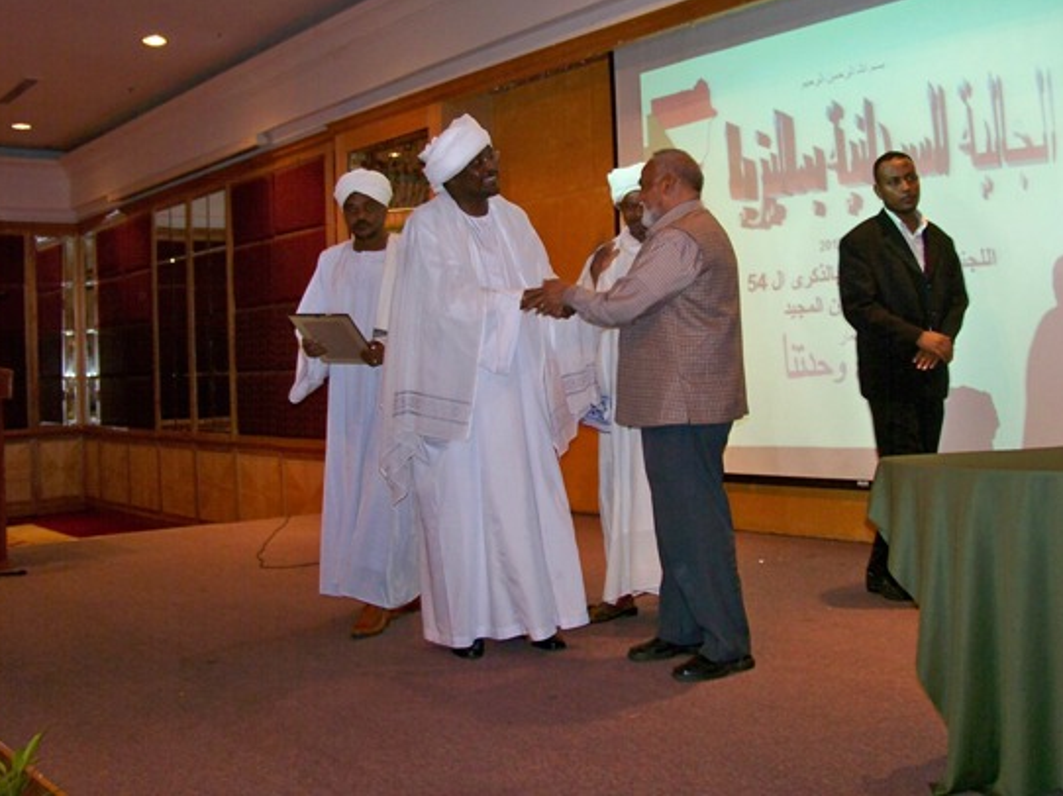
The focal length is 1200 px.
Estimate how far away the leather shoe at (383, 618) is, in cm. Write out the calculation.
Edges: (353, 622), (418, 609)
True size across the view ~ 25.9 cm
Apparent size = sqrt((418 - 353)**2 + (622 - 609)**2) = 66 px
Depth = focal length * true size / apparent size = 1200 * 25.9 / 66 = 470.9 cm
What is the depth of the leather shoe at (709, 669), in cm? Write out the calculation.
Edges: (673, 668), (753, 668)
True size across the view ~ 25.8 cm
Apparent size = 753 - 673 = 80 px
Depth = focal length * true size / apparent size = 1200 * 25.8 / 80 = 387.0 cm
